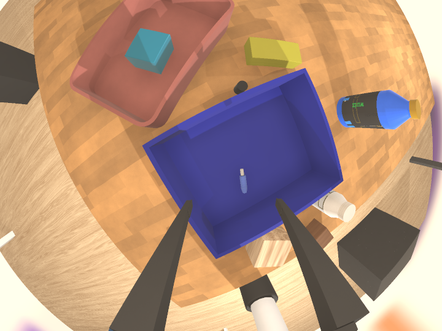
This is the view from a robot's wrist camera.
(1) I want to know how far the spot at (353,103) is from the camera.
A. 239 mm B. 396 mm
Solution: A.
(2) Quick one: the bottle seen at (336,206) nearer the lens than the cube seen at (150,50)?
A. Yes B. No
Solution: B.
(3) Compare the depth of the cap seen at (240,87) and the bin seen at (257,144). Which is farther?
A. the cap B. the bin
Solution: B.
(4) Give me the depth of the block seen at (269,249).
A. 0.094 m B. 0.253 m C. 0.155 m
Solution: B.
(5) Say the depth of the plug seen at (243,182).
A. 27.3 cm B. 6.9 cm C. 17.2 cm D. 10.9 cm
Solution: A.
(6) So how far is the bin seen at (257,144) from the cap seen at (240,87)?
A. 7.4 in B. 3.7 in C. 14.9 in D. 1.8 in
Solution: B.
